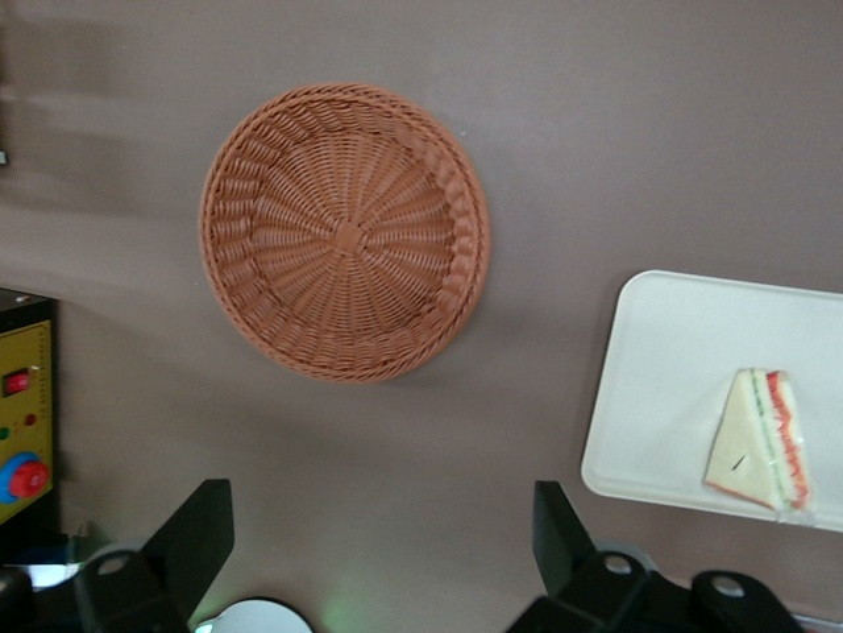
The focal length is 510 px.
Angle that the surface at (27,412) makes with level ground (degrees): 88
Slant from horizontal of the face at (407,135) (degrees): 64
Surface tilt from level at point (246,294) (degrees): 57
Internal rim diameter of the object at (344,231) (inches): 10.7
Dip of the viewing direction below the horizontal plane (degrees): 75
